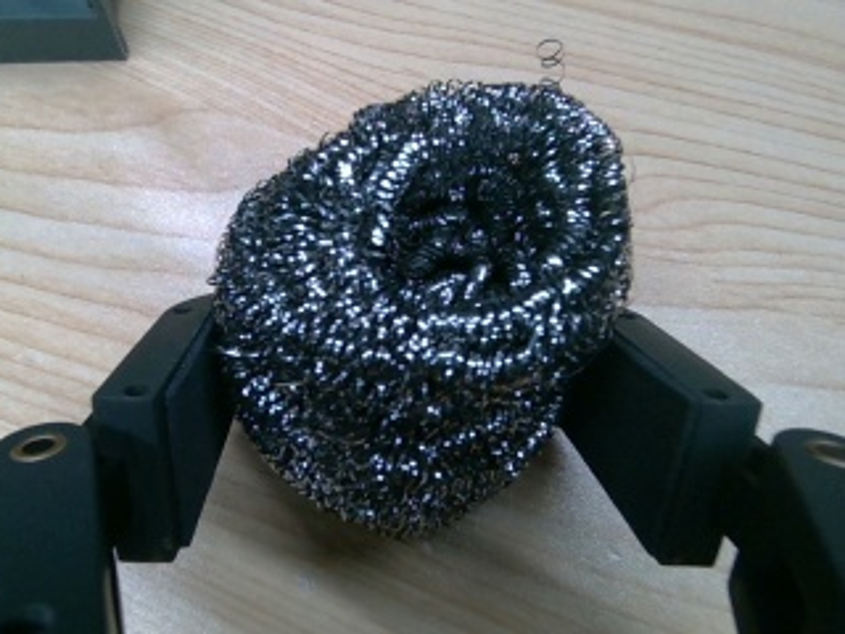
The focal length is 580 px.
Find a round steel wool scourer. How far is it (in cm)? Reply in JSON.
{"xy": [434, 389], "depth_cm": 6.4}
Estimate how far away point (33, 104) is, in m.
0.140
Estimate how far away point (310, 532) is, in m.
0.104
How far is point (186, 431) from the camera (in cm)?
7.1
